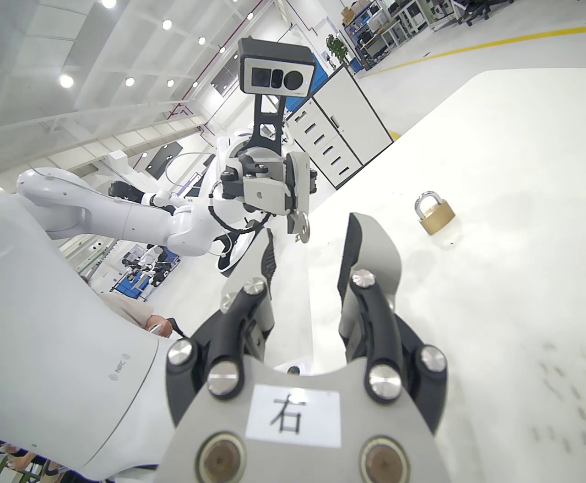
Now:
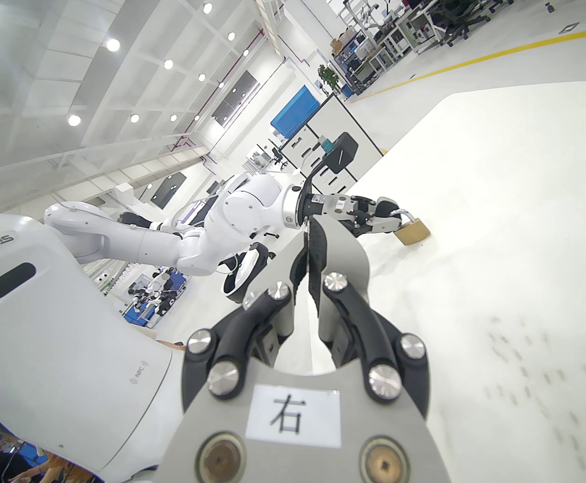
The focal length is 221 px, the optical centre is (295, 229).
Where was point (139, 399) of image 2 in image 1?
[121, 395]
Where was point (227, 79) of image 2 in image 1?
[229, 44]
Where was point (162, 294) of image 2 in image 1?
[156, 266]
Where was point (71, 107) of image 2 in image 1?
[63, 67]
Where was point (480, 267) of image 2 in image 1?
[529, 277]
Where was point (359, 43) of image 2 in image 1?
[372, 14]
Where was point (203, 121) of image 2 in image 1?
[201, 88]
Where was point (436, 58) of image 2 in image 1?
[453, 37]
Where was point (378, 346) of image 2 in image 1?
on the gripper
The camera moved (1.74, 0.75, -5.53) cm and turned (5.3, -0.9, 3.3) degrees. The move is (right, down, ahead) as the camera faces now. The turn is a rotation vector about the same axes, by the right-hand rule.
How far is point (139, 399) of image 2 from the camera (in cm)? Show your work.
Same point in image 1: (121, 395)
Lens distortion: too large to triangulate
Depth ≈ 31.9 cm
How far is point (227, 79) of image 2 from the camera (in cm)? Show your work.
Same point in image 1: (229, 44)
Lens distortion: too large to triangulate
Depth ≈ 536.9 cm
